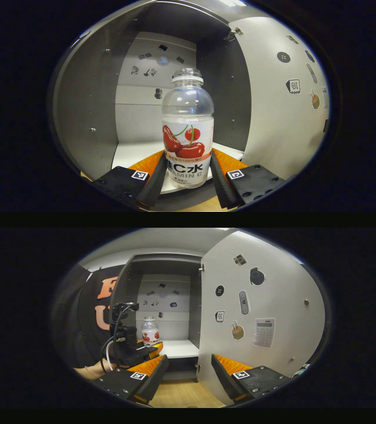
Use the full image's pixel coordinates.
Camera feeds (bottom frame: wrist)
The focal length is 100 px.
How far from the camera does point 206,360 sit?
12.90 inches

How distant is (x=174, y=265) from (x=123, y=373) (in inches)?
24.10

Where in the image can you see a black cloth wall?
[92,309]

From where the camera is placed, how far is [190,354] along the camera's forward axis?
40.8 cm

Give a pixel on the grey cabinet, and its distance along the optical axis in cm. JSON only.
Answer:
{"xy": [164, 299], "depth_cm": 62.4}

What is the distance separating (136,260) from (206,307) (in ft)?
1.56

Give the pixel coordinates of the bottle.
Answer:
(149, 332)

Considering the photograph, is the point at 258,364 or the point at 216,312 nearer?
the point at 258,364

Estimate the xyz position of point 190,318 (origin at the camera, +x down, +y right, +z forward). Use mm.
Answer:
(-15, 15, 624)

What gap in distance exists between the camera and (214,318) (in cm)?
28.9

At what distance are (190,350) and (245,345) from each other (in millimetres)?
343

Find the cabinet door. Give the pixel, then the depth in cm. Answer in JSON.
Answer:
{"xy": [258, 309], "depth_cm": 13.1}

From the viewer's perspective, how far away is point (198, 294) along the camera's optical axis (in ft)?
1.51

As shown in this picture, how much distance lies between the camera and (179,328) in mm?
659

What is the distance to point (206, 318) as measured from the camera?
353mm

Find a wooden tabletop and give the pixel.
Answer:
(182, 394)

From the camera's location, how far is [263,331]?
122mm

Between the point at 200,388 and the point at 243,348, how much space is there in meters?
0.48

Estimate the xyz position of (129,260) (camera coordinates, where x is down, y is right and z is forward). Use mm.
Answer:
(-335, -295, 300)

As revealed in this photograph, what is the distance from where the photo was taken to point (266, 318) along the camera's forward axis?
0.12 metres

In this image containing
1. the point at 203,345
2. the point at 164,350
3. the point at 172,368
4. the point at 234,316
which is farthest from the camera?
the point at 172,368

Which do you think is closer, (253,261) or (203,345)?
(253,261)
